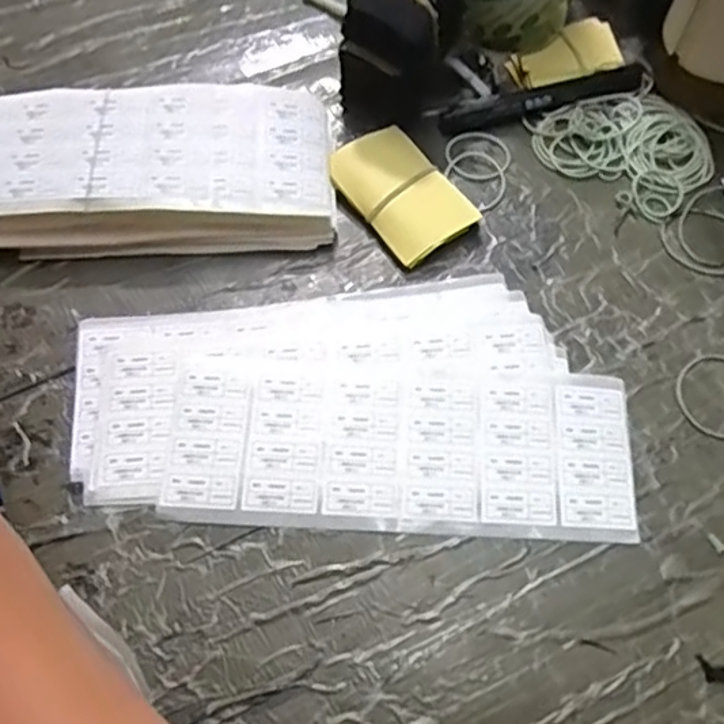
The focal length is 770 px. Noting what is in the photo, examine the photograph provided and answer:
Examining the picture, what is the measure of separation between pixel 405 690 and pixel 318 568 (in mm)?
73

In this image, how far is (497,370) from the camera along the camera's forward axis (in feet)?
1.467

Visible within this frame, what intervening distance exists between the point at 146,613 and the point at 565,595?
0.213 m

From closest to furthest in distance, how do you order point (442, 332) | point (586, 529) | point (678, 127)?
point (586, 529) < point (442, 332) < point (678, 127)

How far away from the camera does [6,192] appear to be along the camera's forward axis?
45.5cm

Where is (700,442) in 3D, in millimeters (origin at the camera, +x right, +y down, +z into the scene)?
(192, 45, 434)

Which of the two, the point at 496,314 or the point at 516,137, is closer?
the point at 496,314

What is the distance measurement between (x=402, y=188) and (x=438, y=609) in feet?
0.834

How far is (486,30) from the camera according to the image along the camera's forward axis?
1.707 feet

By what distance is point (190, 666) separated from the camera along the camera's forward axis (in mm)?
382

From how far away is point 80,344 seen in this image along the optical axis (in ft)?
1.488

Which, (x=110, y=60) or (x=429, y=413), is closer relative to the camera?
(x=429, y=413)

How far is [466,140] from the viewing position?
20.63 inches

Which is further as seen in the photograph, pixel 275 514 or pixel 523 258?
pixel 523 258

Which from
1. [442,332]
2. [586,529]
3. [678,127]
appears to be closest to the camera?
[586,529]

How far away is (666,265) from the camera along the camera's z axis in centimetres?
48.3

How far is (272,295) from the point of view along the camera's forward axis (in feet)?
1.557

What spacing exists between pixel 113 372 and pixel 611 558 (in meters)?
0.292

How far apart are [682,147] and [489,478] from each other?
0.270m

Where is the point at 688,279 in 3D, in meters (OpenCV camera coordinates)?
(0.205, -0.052, 0.479)

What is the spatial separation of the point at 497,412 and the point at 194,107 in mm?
265

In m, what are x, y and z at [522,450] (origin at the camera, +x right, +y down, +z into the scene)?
(0.090, 0.049, 0.429)

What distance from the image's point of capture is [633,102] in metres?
0.526
